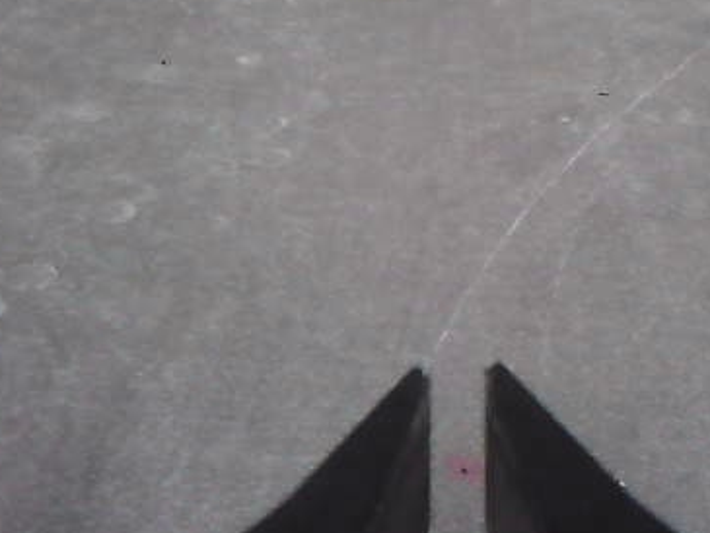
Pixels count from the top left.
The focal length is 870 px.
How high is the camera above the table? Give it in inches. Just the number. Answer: 8.2
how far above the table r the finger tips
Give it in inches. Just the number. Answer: 4.6
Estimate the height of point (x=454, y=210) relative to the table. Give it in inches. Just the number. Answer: 0.0
